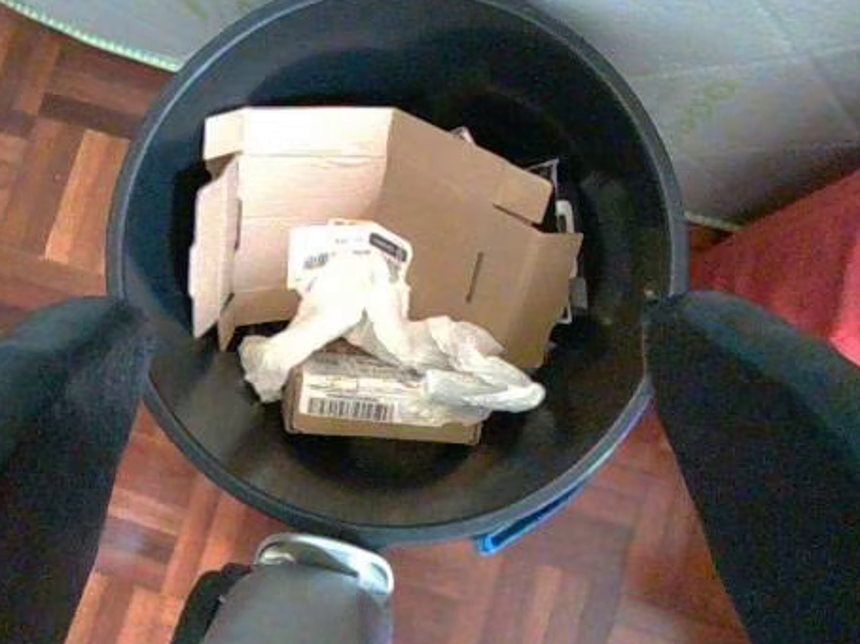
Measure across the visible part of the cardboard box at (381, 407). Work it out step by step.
Physical span ≈ 4.7 cm
Opposite edges: (380, 436), (384, 364)
Span in pixels = √((384 - 380)² + (436 - 364)²) = 72 px
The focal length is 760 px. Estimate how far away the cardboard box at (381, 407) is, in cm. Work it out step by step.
Depth = focal length · physical span / span in pixels = 760 · 4.7 / 72 = 49.6 cm
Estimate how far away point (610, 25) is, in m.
0.418
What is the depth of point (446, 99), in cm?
49.4
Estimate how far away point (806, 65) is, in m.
0.401
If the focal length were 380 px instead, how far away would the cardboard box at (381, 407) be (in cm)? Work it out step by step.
Depth = focal length · physical span / span in pixels = 380 · 4.7 / 72 = 24.8 cm
